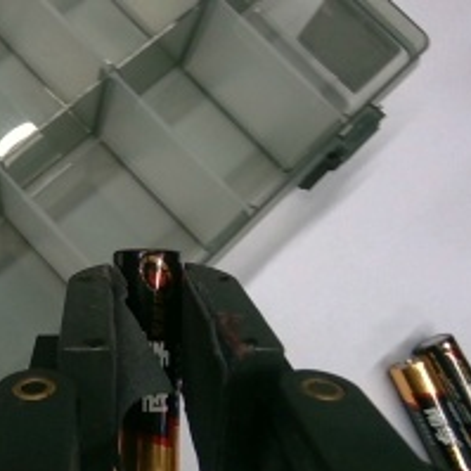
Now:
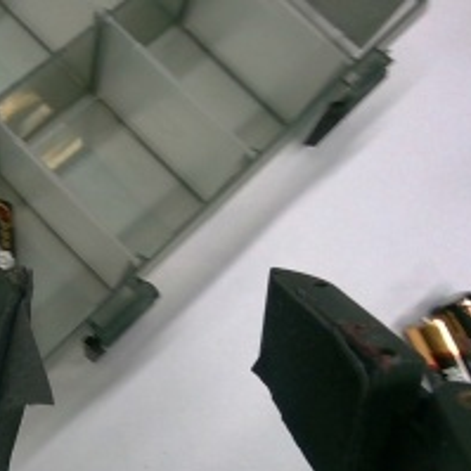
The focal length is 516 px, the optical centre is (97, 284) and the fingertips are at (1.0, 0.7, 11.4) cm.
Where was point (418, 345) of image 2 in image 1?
[400, 385]
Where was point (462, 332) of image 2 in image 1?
[442, 372]
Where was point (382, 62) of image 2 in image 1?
[375, 117]
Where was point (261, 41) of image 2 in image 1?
[259, 90]
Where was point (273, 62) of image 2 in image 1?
[270, 110]
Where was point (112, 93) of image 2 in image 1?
[114, 137]
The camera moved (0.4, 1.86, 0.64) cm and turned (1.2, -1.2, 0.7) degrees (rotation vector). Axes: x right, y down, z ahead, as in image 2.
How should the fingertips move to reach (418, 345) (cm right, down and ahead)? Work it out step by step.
Match in image 1: (400, 385)
Lens distortion: small
Corrected for the turn = (400, 385) rotated by (-1.2, 1.2, -0.7) degrees = (417, 394)
Shift in y = 394 - 345 = 49 px
Pixels from centre = 394 - 284 = 110 px
Depth = (focal length × move down - pixels from centre × move ahead) / shift = (516 × 1.86 - 110 × 0.64) / 49 = (959.76 - 70.4) / 49 = 889.36 / 49 = 18.2 cm
Right of the camera = (x - centre x) × depth / focal length = (418 - 97) × 18.2 / 516 = 11.3 cm
Down from the camera = (y - centre y) × depth / focal length = (345 - 284) × 18.2 / 516 = 2.2 cm
From the fingertips = (right, down, depth) - fingertips = (11.3, 2.2, 18.2) - (1.0, 0.7, 11.4) = (10.3, 1.5, 6.8) cm
If I closed now, would that point be between the fingertips? no
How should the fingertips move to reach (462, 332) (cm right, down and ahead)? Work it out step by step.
Match in image 1: (442, 372)
Lens distortion: small
Corrected for the turn = (442, 372) rotated by (-1.2, 1.2, -0.7) degrees = (460, 380)
Shift in y = 380 - 332 = 48 px
Pixels from centre = 380 - 284 = 96 px
Depth = (focal length × move down - pixels from centre × move ahead) / shift = (516 × 1.86 - 96 × 0.64) / 48 = (959.76 - 61.44) / 48 = 898.32 / 48 = 18.7 cm
Right of the camera ≈ 13.4 cm
Down from the camera ≈ 1.8 cm
From the fingertips = (right, down, depth) - fingertips = (13.4, 1.8, 18.7) - (1.0, 0.7, 11.4) = (12.4, 1.1, 7.3) cm
If I closed now, would that point be between the fingertips? no
